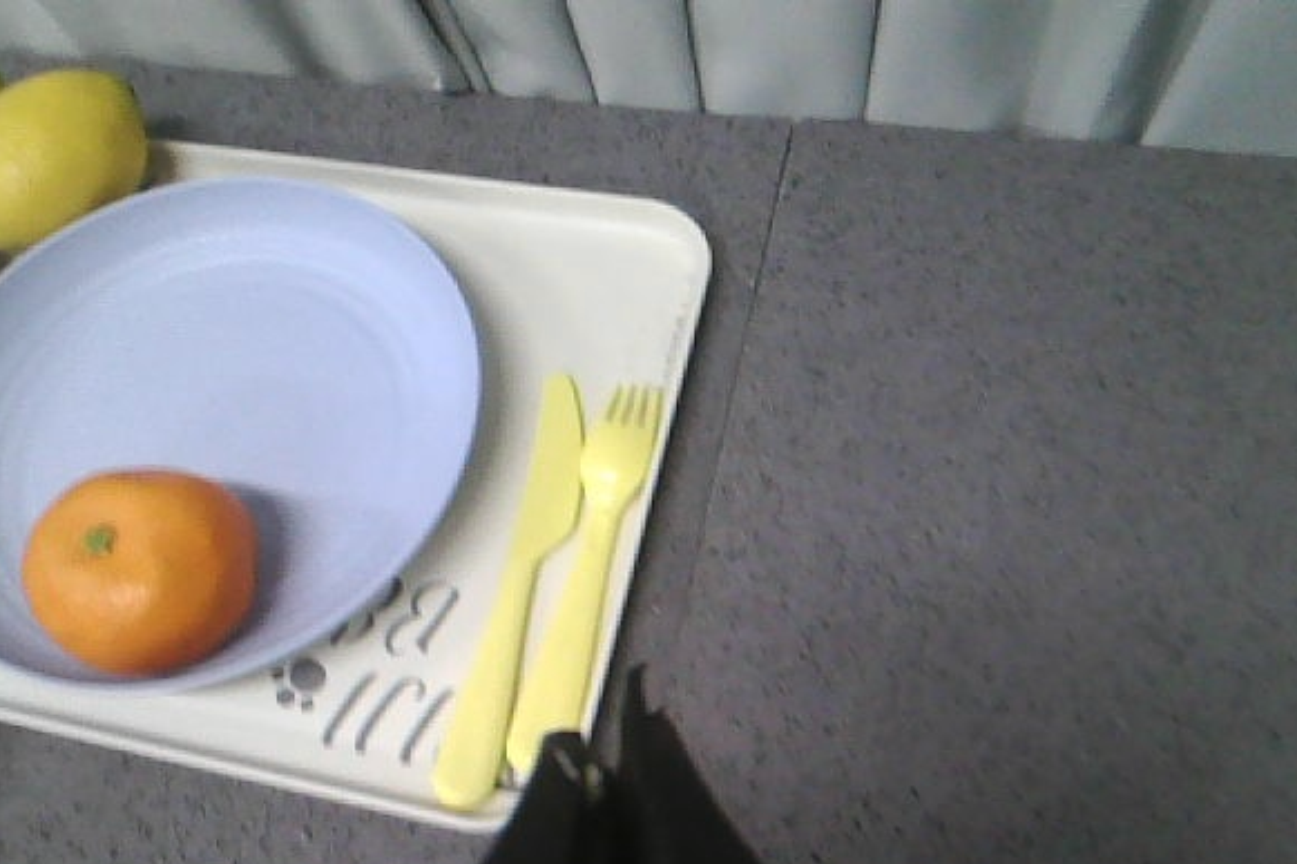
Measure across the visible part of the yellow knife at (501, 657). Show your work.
Real span ~ 16.2 cm
Edge pixels: (458, 808), (579, 392)
Apparent span = sqrt((579 - 458)**2 + (808 - 392)**2) = 433 px
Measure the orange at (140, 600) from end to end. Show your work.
Real span ~ 6.7 cm
Edge pixels: (140, 472), (140, 677)
Apparent span = 677 - 472 = 205 px
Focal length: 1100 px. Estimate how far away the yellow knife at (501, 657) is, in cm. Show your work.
Distance = focal length * real span / apparent span = 1100 * 16.2 / 433 = 41.2 cm
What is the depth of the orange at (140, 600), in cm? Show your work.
Distance = focal length * real span / apparent span = 1100 * 6.7 / 205 = 36.0 cm
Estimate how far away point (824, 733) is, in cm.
36.9
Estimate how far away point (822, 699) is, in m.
0.37
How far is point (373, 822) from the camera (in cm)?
37.0
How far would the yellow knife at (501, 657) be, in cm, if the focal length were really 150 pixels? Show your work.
Distance = focal length * real span / apparent span = 150 * 16.2 / 433 = 5.6 cm
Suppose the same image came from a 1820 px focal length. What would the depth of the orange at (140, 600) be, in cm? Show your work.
Distance = focal length * real span / apparent span = 1820 * 6.7 / 205 = 59.5 cm
